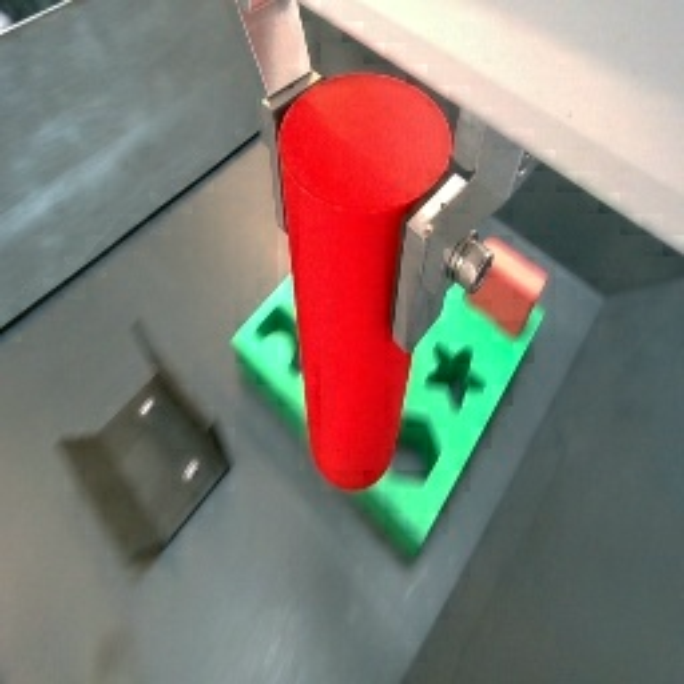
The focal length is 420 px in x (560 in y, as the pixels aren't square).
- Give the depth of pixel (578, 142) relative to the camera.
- It's roughly 6.5 centimetres from the lens.
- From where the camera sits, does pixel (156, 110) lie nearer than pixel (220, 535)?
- No
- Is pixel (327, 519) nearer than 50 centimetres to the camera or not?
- Yes
